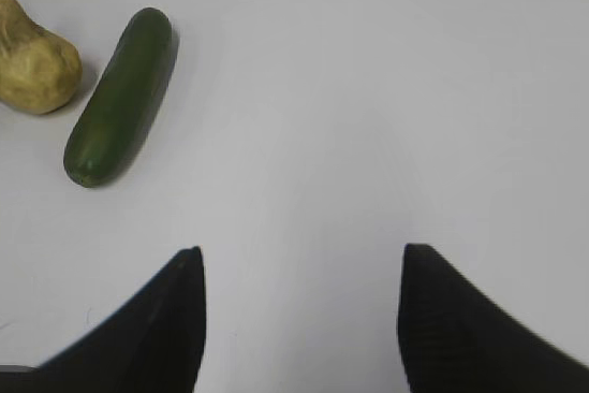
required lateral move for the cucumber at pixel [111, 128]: Left.
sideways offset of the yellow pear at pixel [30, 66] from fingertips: Left: 19 cm.
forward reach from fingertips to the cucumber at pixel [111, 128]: 26 cm.
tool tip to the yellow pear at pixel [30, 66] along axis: 29 cm.
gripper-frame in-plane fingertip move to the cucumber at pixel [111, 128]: Left: 13 cm; down: 5 cm.
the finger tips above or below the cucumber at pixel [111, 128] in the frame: Below.
